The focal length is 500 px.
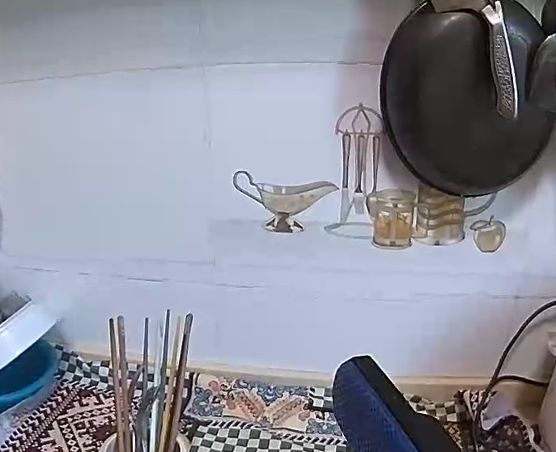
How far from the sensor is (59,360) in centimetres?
71.5

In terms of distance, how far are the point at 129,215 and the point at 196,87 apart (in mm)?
200

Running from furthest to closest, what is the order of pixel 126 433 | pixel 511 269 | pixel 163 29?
pixel 511 269 > pixel 163 29 > pixel 126 433

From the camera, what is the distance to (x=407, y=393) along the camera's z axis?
0.691 m

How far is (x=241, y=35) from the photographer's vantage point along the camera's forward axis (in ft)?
1.908

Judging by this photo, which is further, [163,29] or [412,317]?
[412,317]

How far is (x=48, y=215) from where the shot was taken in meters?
0.676

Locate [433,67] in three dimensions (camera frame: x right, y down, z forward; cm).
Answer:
(17.5, -16.2, 50.1)

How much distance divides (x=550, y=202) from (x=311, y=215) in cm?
33.7

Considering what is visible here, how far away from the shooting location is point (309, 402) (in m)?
0.670

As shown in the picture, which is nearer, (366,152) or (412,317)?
(366,152)

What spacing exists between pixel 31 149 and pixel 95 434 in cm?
41.6

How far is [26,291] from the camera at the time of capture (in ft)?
2.355

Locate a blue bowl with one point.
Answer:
[7,384]

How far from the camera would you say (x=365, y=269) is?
2.164 feet

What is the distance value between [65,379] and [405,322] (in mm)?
519

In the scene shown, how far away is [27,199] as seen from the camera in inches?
26.38

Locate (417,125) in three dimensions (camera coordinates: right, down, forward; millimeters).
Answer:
(159, -107, 534)
